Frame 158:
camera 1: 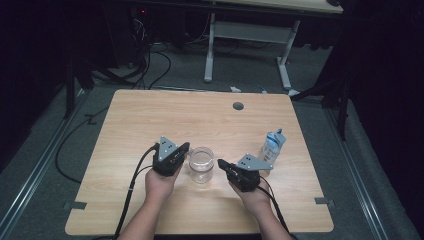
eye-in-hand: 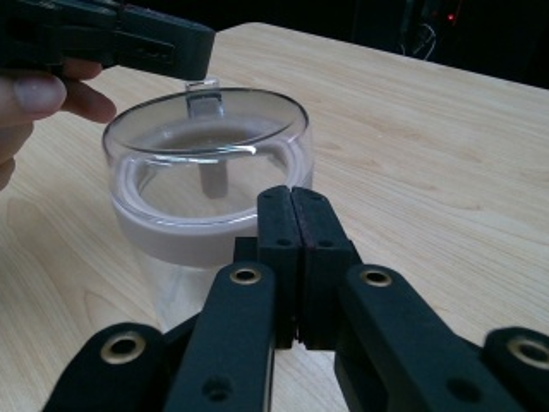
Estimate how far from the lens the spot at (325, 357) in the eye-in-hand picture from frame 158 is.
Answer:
around 18.1cm
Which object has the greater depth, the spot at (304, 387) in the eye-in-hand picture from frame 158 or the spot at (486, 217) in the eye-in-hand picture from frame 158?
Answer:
the spot at (486, 217) in the eye-in-hand picture from frame 158
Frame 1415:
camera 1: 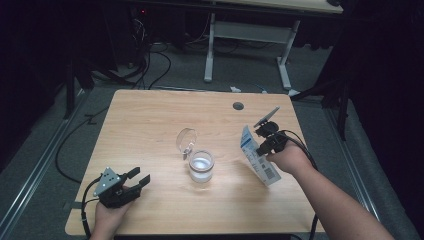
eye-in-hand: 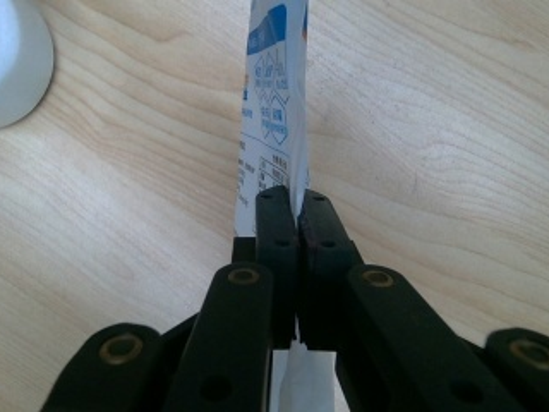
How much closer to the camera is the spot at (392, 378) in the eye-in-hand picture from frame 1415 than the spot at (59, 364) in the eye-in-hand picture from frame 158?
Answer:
12.3cm
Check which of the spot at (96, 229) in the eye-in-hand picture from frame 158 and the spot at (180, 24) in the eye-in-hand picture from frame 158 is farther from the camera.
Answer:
the spot at (96, 229) in the eye-in-hand picture from frame 158
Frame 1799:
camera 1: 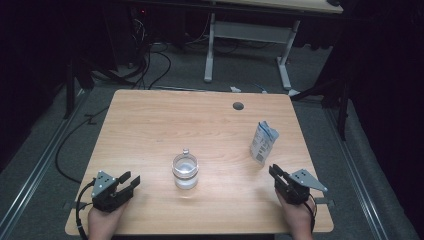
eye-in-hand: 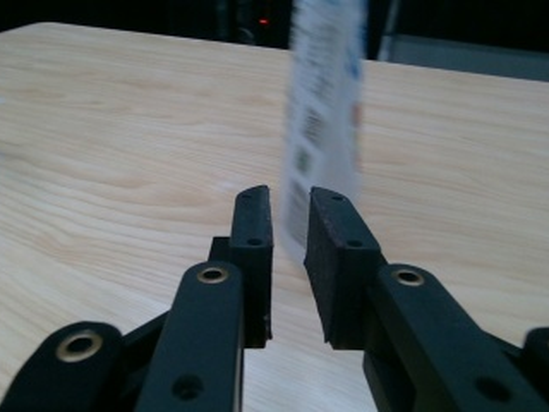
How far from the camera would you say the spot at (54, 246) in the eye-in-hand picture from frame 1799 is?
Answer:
around 21.2cm
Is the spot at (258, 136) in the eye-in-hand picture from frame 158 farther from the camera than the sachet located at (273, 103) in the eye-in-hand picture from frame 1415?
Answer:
yes
